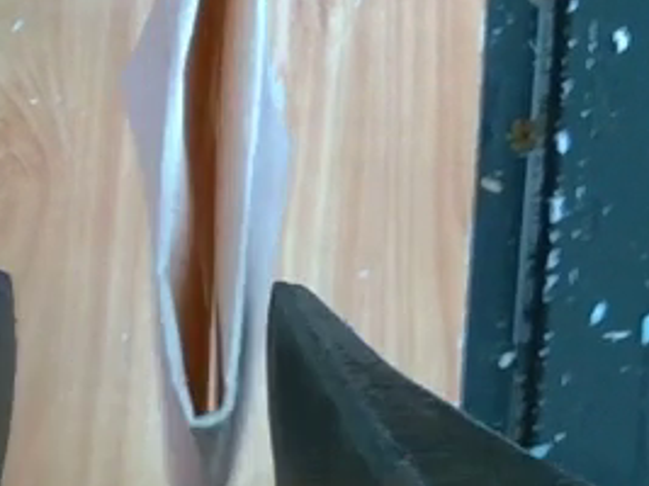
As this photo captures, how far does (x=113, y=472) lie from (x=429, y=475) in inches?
10.82

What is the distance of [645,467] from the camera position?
0.40m

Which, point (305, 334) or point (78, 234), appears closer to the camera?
point (305, 334)

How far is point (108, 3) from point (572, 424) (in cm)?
21.9

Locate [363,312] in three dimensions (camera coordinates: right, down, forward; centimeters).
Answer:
(1.2, 2.3, 36.8)

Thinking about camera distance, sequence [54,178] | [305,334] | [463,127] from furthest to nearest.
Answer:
[463,127]
[54,178]
[305,334]

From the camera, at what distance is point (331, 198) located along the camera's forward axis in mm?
362

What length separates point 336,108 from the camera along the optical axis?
361 millimetres

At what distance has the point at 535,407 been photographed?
1.285 ft

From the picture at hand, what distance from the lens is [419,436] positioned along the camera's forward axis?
95 mm

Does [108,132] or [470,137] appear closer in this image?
[108,132]

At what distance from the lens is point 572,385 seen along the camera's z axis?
1.292 feet

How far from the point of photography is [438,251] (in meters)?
0.38

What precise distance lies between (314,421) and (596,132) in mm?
311

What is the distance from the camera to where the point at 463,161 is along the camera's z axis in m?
0.38

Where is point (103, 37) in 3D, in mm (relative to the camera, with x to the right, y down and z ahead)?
(-72, -67, 334)

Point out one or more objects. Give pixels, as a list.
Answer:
- letter [268, 144]
